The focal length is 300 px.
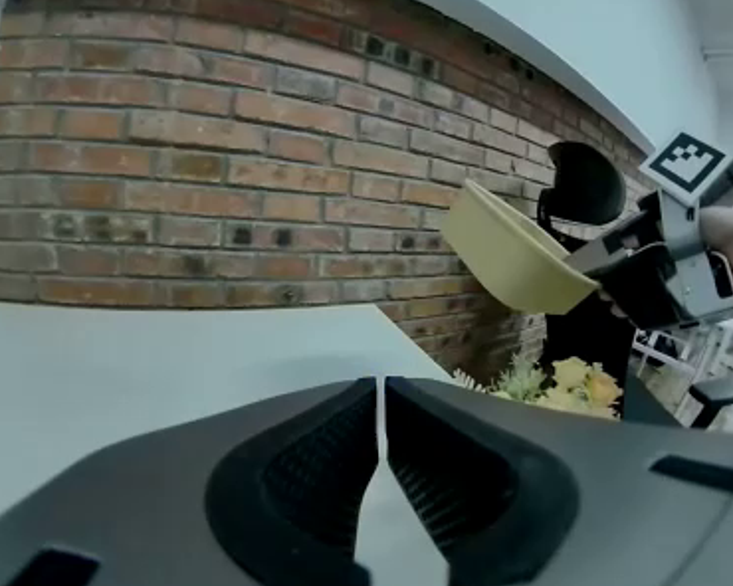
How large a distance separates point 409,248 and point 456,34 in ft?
1.794

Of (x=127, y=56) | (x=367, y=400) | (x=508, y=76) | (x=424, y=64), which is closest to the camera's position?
(x=367, y=400)

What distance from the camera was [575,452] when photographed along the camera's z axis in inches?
2.23

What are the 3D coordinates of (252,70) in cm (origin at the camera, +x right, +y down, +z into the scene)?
(-20.7, -38.4, 41.7)

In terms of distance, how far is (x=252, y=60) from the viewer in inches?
16.12

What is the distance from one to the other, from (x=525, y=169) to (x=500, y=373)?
2.495ft

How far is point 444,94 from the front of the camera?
1.918 feet

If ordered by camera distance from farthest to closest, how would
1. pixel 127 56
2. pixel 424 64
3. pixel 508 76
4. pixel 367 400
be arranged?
pixel 508 76, pixel 424 64, pixel 127 56, pixel 367 400

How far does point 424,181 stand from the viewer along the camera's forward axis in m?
0.653

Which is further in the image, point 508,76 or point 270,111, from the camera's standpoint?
point 508,76

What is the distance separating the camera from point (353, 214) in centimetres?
61.0

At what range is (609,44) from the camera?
23.56 inches

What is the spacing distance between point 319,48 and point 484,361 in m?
1.048

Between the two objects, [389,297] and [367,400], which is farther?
[389,297]

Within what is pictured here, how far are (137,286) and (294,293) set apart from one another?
0.304 meters

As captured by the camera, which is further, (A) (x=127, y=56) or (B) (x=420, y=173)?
(B) (x=420, y=173)

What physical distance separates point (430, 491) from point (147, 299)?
1.948 ft

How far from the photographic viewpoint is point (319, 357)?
1.635 ft

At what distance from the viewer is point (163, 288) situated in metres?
0.504

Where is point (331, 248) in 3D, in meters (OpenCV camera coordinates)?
(-0.073, -0.092, 0.619)

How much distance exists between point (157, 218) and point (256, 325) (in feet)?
0.861

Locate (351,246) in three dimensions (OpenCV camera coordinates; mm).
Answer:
(-32, -99, 636)

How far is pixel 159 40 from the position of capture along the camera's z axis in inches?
13.03
